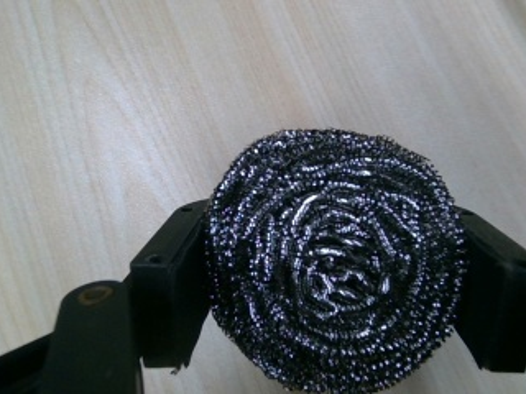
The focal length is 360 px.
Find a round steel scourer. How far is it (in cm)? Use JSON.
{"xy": [336, 230], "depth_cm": 7.3}
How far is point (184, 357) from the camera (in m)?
0.07
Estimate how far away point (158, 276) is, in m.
0.07
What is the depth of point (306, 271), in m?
0.07
